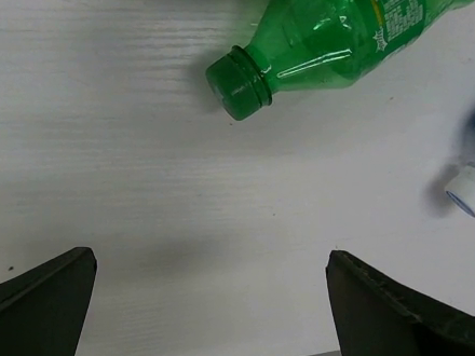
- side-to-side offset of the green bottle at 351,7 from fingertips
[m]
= right: 0.058
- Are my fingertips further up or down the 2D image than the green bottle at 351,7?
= down
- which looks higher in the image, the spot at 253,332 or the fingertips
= the fingertips
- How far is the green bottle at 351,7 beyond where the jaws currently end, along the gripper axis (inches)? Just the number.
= 3.8
